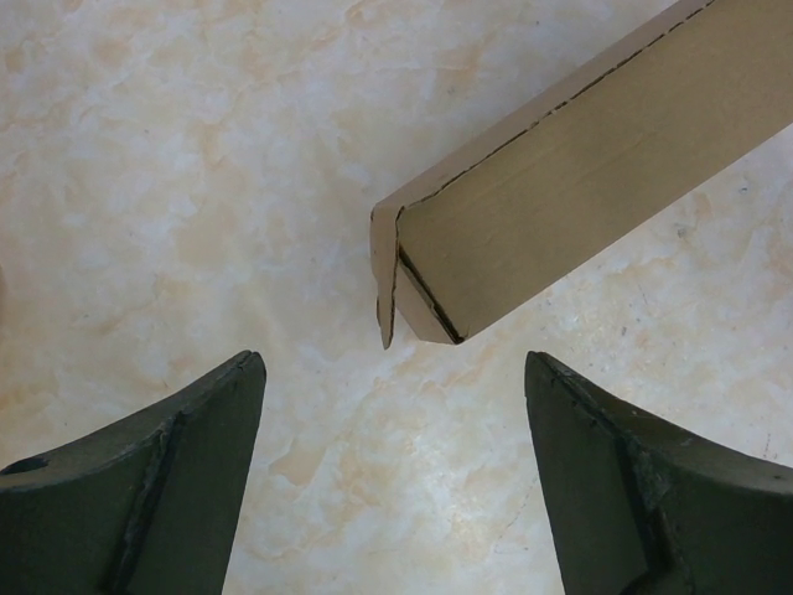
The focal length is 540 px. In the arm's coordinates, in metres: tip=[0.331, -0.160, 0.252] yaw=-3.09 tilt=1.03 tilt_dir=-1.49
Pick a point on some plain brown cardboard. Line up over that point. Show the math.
Plain brown cardboard: pixel (729, 67)
Spot straight below the gripper: (404, 376)
Gap right in the picture ≈ 0.130 m
Gap up in the picture ≈ 0.119 m
Picture right, in the arm's axes = (cos(yaw), sin(yaw)) = (cos(-3.09), sin(-3.09)) = (-0.999, -0.052)
Picture up, in the arm's axes = (-sin(yaw), cos(yaw)) = (0.052, -0.999)
Move = gap right × picture right + gap up × picture up = 0.130 × (-0.999, -0.052) + 0.119 × (0.052, -0.999) = (-0.124, -0.126) m
Goal = tip + move = (0.331, -0.160) + (-0.124, -0.126) = (0.207, -0.286) m
Distance to move = √((-0.124)² + (-0.126)²) = 0.177 m
Lined up before moving (within 0.02 m)? 0.177 ≥ 0.02, so no
